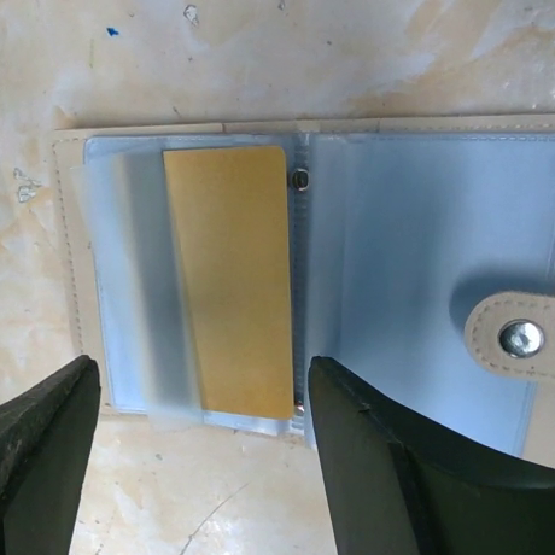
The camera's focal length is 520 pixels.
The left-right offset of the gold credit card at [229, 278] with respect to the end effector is 0.7 centimeters right.
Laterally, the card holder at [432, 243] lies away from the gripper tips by 6.2 centimeters right.
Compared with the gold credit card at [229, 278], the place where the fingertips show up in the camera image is lower.
